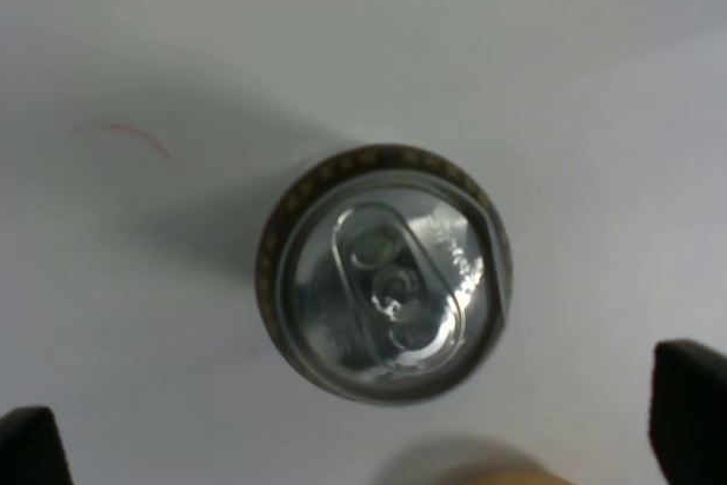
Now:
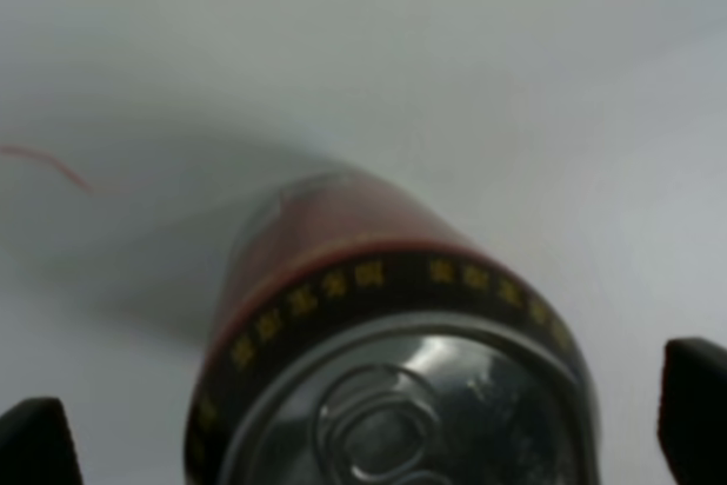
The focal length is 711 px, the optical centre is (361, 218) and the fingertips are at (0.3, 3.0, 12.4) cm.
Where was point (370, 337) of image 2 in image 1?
[368, 188]
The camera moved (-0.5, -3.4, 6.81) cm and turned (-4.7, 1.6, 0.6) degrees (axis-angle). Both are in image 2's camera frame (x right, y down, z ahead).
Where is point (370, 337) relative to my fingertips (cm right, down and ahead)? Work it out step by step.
Match in image 1: (368, 188)
Lens distortion: small
Corrected for the turn = (368, 188) rotated by (4.7, -1.6, -0.6) degrees = (347, 129)
Shift in y = 129 - 337 = -208 px
Pixels from centre = 129 - 218 = -89 px
Depth = (focal length * move down - pixels from centre * move ahead) / shift = (711 * (-3.4) - (-89) * 6.81) / (-208) = (-2417.4 - (-606.09)) / (-208) = -1811.31 / (-208) = 8.7 cm
Right of the camera = (x - centre x) * depth / focal length = (370 - 361) * 8.7 / 711 = 0.1 cm
Down from the camera = (y - centre y) * depth / focal length = (337 - 218) * 8.7 / 711 = 1.5 cm
From the fingertips = (right, down, depth) - fingertips = (0.1, 1.5, 8.7) - (0.3, 3.0, 12.4) = (-0.2, -1.5, -3.7) cm
Between the fingers? no
